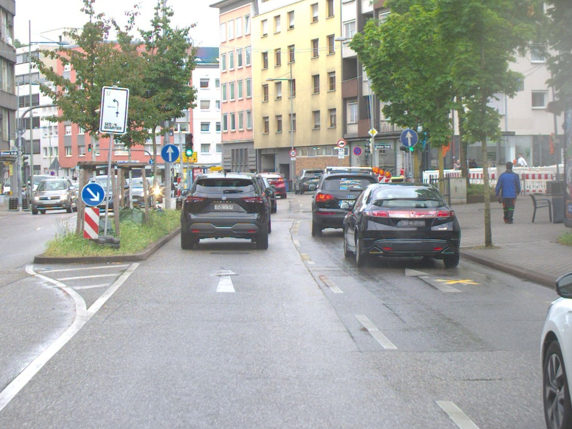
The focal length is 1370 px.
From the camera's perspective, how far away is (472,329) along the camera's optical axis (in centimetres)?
1394

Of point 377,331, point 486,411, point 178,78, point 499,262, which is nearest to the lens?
point 486,411

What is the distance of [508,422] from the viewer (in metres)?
8.71

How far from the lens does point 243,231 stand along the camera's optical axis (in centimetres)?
2794

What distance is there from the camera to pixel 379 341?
12908 millimetres

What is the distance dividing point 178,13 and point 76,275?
20.5m

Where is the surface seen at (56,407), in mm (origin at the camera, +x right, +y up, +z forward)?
(-1495, -1247, 8903)

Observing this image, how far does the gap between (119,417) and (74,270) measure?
12.9m

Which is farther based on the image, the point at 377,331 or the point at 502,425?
the point at 377,331

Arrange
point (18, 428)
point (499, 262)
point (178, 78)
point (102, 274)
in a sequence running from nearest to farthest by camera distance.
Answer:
point (18, 428) → point (102, 274) → point (499, 262) → point (178, 78)

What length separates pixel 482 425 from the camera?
851cm

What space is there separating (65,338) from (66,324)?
1.29 meters

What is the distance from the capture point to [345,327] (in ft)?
46.1

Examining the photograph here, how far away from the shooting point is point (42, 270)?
21610mm

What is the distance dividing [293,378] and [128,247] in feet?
46.4

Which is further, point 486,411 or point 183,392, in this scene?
point 183,392

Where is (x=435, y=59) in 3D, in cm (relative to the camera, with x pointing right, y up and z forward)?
(402, 415, 3716)

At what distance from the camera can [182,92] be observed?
32634 mm

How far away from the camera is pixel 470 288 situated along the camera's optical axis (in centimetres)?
1877

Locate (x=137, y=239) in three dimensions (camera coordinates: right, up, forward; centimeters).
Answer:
(-278, -46, 2566)

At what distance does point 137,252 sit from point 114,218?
9.85ft

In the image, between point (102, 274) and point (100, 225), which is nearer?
point (102, 274)

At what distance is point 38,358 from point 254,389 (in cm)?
239
